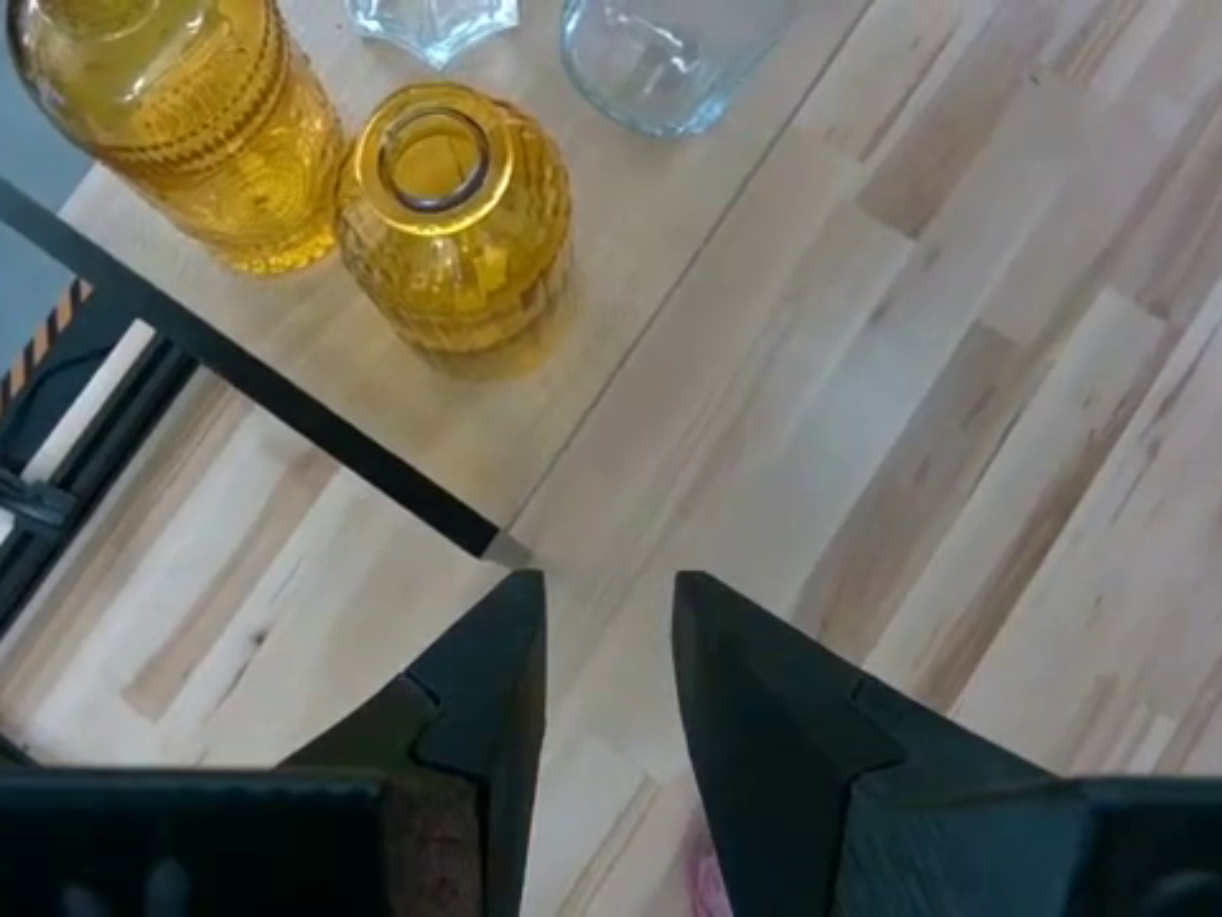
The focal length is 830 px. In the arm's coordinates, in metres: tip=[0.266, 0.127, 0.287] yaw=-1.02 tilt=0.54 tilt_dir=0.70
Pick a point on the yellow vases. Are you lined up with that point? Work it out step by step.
Yellow vases: pixel (451, 217)
Spot straight below the gripper: (622, 618)
Gap right in the image ≈ -0.036 m
Gap up in the image ≈ 0.087 m
Image right, in the arm's axes = (cos(yaw), sin(yaw)) = (cos(-1.02), sin(-1.02)) = (0.523, -0.852)
Image up, in the arm's axes = (-sin(yaw), cos(yaw)) = (0.852, 0.523)
Move = gap right * image right + gap up * image up = -0.036 * (0.523, -0.852) + 0.087 * (0.852, 0.523) = (0.055, 0.076) m
Goal = tip + move = (0.266, 0.127) + (0.055, 0.076) = (0.321, 0.203) m
Distance to move = sqrt(0.055^2 + 0.076^2) = 0.094 m
Lined up (within 0.02 m)? 0.094 >= 0.02, so no
